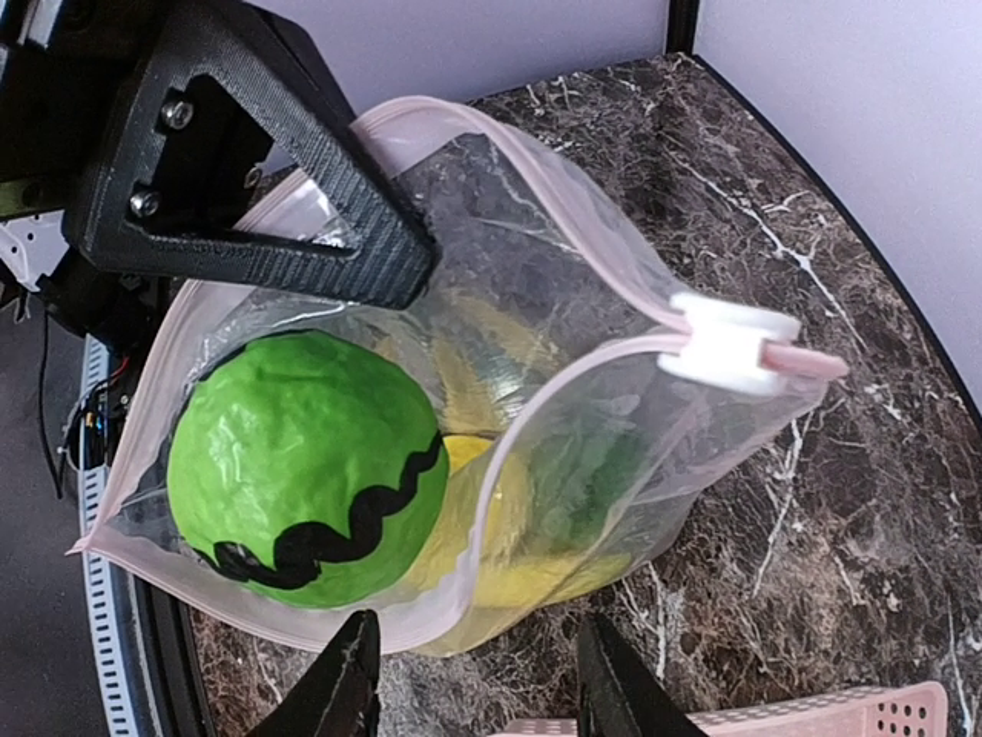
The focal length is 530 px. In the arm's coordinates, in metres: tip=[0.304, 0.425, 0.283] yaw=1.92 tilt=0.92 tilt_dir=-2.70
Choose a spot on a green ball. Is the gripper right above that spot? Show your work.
Green ball: pixel (309, 469)
Where the gripper would land: (528, 620)
Error right in the picture ≈ -0.036 m
Error up in the picture ≈ 0.035 m
Picture right, in the arm's axes = (cos(yaw), sin(yaw)) = (cos(1.92), sin(1.92)) = (-0.342, 0.940)
Picture up, in the arm's axes = (-sin(yaw), cos(yaw)) = (-0.940, -0.342)
Move = error right × picture right + error up × picture up = -0.036 × (-0.342, 0.940) + 0.035 × (-0.940, -0.342) = (-0.021, -0.046) m
Goal = tip + move = (0.304, 0.425) + (-0.021, -0.046) = (0.283, 0.379) m
Distance to move = √((-0.021)² + (-0.046)²) = 0.051 m
Lined up (within 0.02 m)? 0.051 ≥ 0.02, so no
